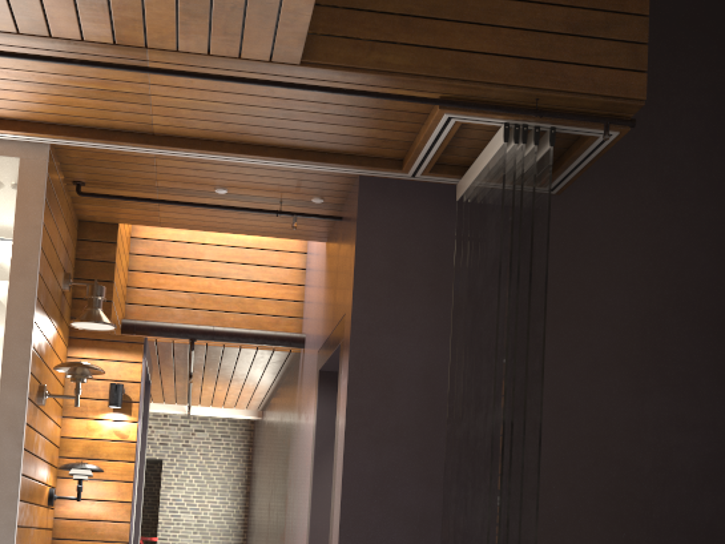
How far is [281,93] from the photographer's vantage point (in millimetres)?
5658

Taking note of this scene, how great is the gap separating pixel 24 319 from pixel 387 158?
2098mm

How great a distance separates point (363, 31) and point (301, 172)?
151 cm

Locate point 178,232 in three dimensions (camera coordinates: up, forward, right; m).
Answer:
(0.31, 9.55, -1.47)

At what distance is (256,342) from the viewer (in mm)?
9142

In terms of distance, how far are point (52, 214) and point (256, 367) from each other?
3969 millimetres

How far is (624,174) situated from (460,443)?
206 cm

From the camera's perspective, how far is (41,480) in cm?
684

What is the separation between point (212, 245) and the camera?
960 centimetres

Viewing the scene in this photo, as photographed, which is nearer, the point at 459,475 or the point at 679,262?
the point at 459,475

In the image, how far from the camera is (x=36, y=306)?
6.21 meters

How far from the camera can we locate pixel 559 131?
574 cm

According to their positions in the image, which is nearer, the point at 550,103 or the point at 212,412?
the point at 550,103

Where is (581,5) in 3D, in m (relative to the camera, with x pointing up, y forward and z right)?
(1.20, 5.59, 1.00)

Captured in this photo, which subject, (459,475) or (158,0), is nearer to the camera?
(158,0)

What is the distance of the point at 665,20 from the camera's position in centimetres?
724

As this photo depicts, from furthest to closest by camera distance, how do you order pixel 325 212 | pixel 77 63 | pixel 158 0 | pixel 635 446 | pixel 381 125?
pixel 325 212 → pixel 635 446 → pixel 381 125 → pixel 77 63 → pixel 158 0

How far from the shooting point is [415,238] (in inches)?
264

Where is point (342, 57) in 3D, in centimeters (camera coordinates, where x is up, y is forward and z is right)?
(93, 536, -9)

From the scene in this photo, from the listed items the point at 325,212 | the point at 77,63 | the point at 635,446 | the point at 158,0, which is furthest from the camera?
the point at 325,212

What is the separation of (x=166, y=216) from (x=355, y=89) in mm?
2724

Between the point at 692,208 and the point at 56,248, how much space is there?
146 inches

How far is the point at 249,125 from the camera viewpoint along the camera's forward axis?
609cm
